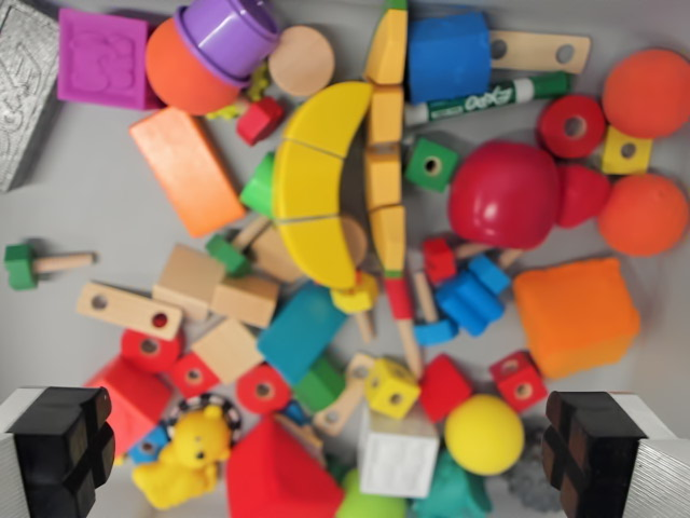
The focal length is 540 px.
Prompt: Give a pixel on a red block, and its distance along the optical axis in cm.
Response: (132, 397), 42 cm

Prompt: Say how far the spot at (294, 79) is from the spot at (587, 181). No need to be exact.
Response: Roughly 21 cm in a straight line.

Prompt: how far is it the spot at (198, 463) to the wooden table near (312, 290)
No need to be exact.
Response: There isn't a wooden table in this view.

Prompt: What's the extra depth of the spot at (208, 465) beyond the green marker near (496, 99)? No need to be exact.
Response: Looks like 7 cm.

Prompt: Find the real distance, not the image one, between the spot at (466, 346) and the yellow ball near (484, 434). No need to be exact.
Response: Roughly 7 cm.

